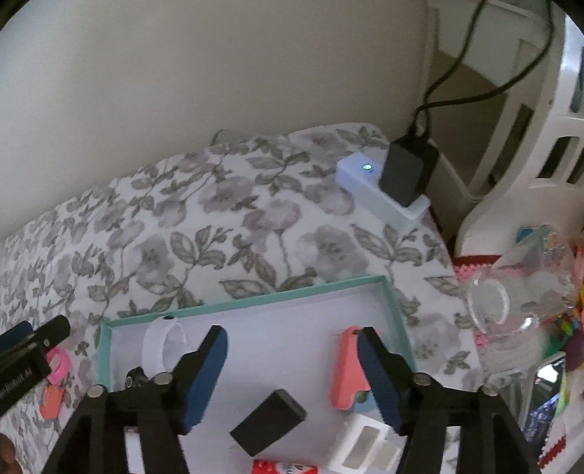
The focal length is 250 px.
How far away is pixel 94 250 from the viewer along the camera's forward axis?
0.292m

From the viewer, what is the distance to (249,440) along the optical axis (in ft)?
0.418

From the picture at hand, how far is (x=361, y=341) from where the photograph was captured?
0.324ft

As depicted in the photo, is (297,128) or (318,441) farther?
(297,128)

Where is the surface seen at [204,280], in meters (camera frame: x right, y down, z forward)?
(-0.093, 0.045, 0.248)

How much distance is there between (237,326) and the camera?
0.213 meters

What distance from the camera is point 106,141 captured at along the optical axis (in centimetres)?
35.4

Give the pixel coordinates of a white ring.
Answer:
(161,339)

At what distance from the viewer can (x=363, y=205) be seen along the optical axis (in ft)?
0.933

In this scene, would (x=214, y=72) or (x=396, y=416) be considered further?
(x=214, y=72)

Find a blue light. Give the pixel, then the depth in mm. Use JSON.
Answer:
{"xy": [367, 167], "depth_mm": 279}

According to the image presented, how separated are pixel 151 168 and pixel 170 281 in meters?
0.245

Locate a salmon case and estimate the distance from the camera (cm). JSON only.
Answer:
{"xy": [345, 371], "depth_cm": 16.7}

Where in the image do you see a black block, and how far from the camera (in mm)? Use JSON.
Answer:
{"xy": [267, 421], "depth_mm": 134}

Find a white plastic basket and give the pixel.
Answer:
(548, 141)

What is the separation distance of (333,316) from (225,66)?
38.5 cm

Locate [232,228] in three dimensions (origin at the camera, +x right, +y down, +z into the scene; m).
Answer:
(-0.068, -0.011, 0.281)

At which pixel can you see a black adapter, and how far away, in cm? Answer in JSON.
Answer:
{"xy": [406, 170], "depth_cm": 21.1}

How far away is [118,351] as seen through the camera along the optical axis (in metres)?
0.201

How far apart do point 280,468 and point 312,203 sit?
10.65 inches

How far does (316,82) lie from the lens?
0.357 meters

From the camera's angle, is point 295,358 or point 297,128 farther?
point 297,128

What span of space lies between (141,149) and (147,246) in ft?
0.769
